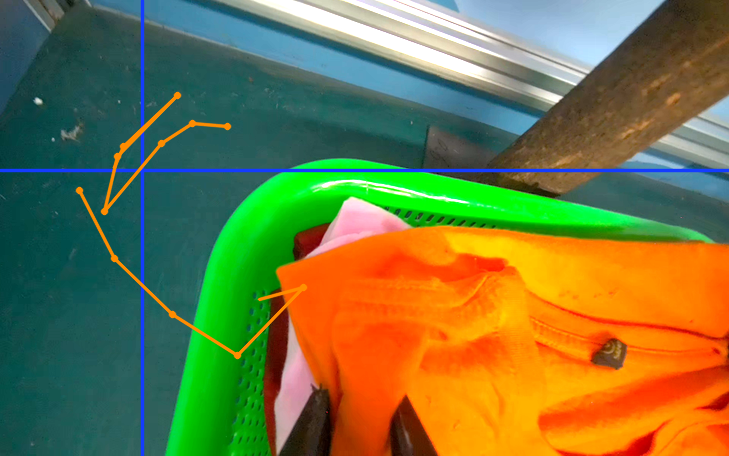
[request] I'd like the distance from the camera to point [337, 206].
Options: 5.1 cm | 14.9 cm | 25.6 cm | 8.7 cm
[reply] 14.9 cm
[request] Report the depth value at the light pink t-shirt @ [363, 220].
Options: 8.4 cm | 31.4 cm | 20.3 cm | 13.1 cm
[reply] 13.1 cm
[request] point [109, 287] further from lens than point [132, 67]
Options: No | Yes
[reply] No
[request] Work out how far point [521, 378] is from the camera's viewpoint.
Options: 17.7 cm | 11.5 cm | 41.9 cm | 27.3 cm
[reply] 11.5 cm
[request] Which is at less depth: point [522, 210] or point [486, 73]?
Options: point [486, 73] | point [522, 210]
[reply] point [522, 210]
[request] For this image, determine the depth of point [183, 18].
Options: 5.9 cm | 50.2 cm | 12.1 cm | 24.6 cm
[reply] 24.6 cm
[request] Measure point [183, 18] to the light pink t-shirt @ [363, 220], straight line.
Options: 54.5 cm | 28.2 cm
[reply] 28.2 cm
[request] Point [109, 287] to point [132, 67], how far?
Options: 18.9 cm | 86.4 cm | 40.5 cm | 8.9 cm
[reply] 18.9 cm
